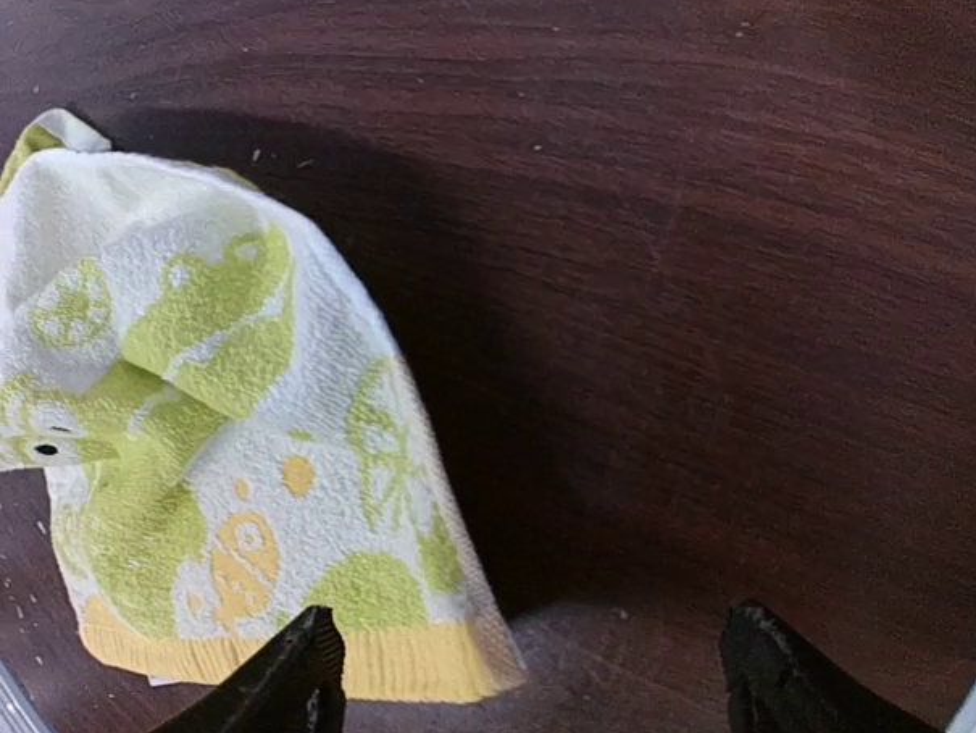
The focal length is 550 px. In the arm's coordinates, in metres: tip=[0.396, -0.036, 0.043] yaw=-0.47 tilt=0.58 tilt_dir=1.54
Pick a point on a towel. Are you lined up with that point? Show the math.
Towel: pixel (210, 396)
Going straight down, the gripper lands at: (565, 588)
Gap right in the image ~ -0.085 m
Gap up in the image ~ 0.046 m
Image right, in the arm's axes = (cos(yaw), sin(yaw)) = (cos(-0.47), sin(-0.47)) = (0.892, -0.453)
Image up, in the arm's axes = (-sin(yaw), cos(yaw)) = (0.453, 0.892)
Move = gap right * image right + gap up * image up = -0.085 * (0.892, -0.453) + 0.046 * (0.453, 0.892) = (-0.055, 0.080) m
Target = tip + move = (0.396, -0.036) + (-0.055, 0.080) = (0.341, 0.044) m
Distance to move = sqrt((-0.055)**2 + 0.080**2) = 0.097 m
Lined up (within 0.02 m)? 0.097 >= 0.02, so no
